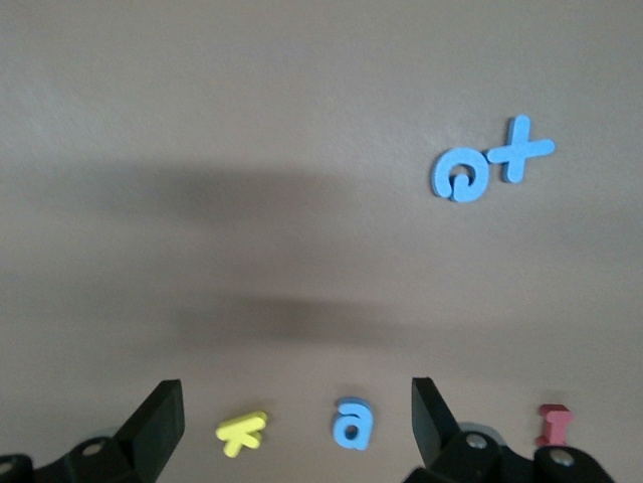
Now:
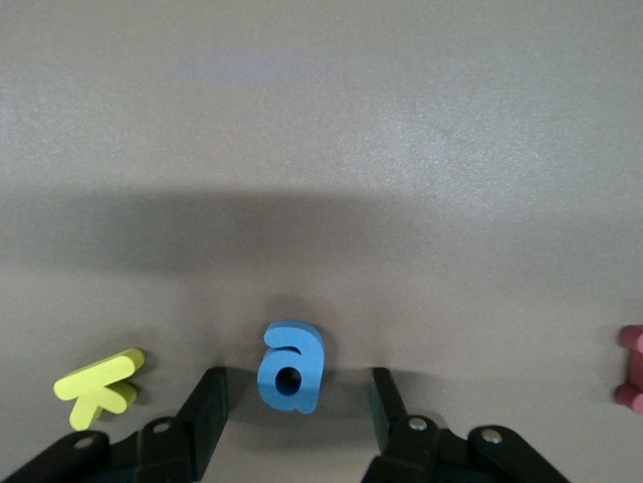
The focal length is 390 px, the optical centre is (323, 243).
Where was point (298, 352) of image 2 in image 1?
[357, 417]
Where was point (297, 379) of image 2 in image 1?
[356, 432]
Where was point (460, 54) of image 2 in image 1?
[454, 258]
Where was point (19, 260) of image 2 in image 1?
[196, 360]
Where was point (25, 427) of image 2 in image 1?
[193, 452]
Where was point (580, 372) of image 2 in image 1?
[516, 429]
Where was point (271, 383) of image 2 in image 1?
[341, 433]
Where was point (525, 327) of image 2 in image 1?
[486, 404]
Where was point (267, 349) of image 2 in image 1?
[339, 415]
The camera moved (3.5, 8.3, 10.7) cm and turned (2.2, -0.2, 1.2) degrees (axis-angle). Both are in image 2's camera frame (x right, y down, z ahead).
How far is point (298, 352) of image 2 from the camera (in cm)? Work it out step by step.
Match in image 1: (357, 417)
Lens distortion: small
With the camera's turn undone = (357, 417) rotated by (-2.2, 0.2, -1.2) degrees = (363, 435)
Parallax in y = 435 − 352 = 83 px
Pixels from centre = 435 − 243 = 192 px
Depth = (focal length × move down − pixels from centre × move ahead) ÷ parallax = (390 × 8.3 − 192 × 10.7) ÷ 83 = (3237 − 2054.4) ÷ 83 = 1182.6 ÷ 83 = 14.2 cm
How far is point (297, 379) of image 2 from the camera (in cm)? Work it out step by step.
Match in image 1: (356, 432)
Lens distortion: small
With the camera's turn undone = (356, 432) rotated by (-2.2, 0.2, -1.2) degrees = (362, 450)
Parallax in y = 450 − 379 = 71 px
Pixels from centre = 450 − 243 = 207 px
Depth = (focal length × move down − pixels from centre × move ahead) ÷ parallax = (390 × 8.3 − 207 × 10.7) ÷ 71 = (3237 − 2214.9) ÷ 71 = 1022.1 ÷ 71 = 14.4 cm
